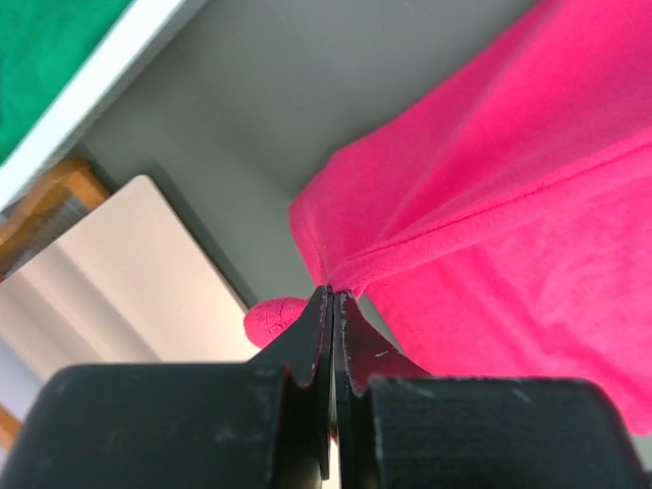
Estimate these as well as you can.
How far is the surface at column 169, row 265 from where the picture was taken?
0.306m.

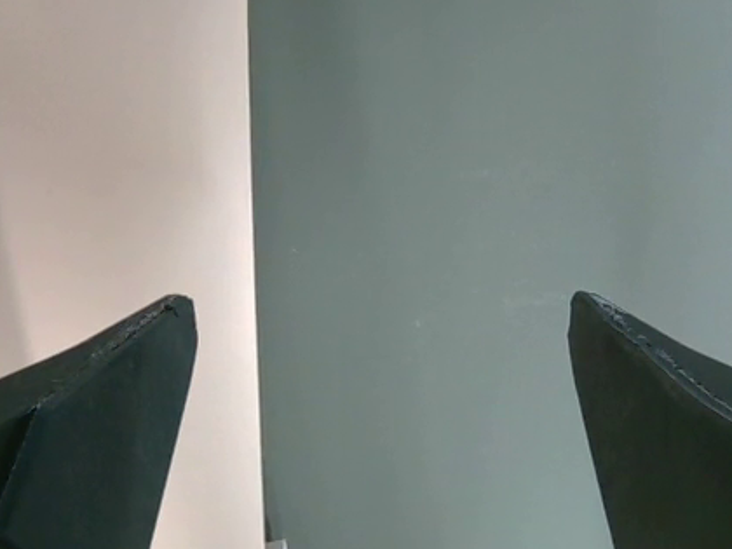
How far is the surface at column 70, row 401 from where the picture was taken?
0.093m.

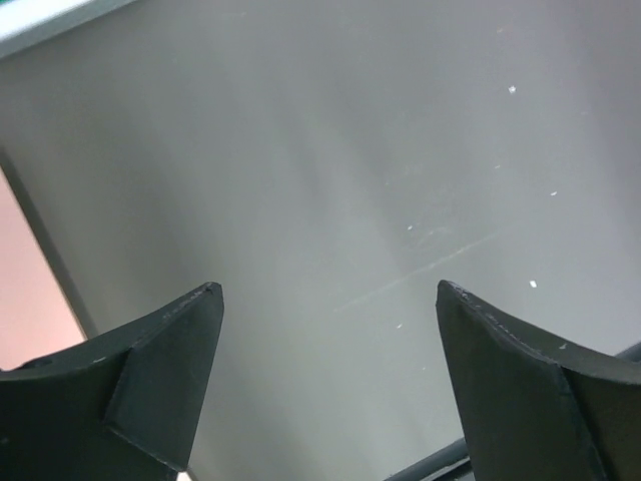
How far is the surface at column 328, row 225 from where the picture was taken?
0.342m.

